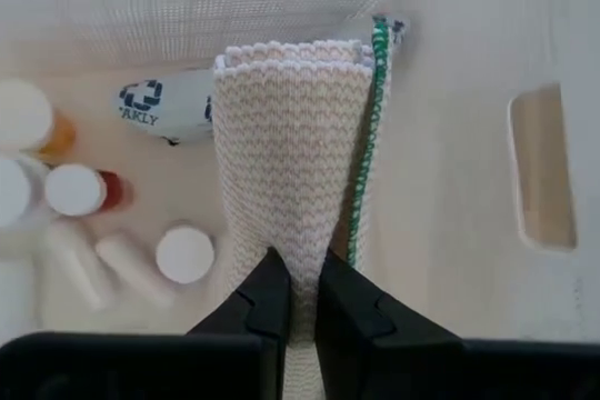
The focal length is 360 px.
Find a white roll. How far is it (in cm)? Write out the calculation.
Pixel: (122, 256)
Endpoints: (105, 238), (170, 303)
Apparent size = √((170 - 105)² + (303 - 238)²) = 92 px
True size ≈ 7.8 cm
Depth = focal length × true size / apparent size = 360 × 7.8 / 92 = 30.5 cm
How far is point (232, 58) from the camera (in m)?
0.088
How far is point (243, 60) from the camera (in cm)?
8.6
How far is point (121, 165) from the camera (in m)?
0.306
